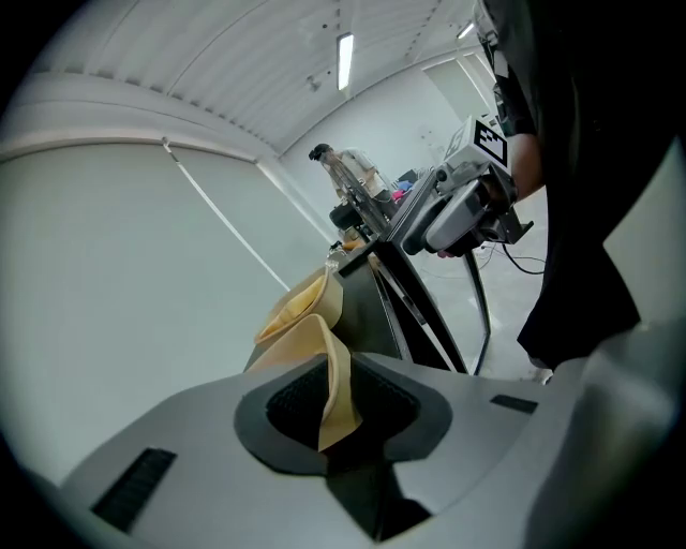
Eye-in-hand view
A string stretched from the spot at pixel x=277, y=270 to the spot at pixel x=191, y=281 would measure 0.67 metres.
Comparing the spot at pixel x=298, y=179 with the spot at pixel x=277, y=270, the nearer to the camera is the spot at pixel x=277, y=270.
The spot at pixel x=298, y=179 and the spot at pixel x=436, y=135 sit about 3.30 metres from each other.
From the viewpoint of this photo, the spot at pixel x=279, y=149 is 2.77 metres away.
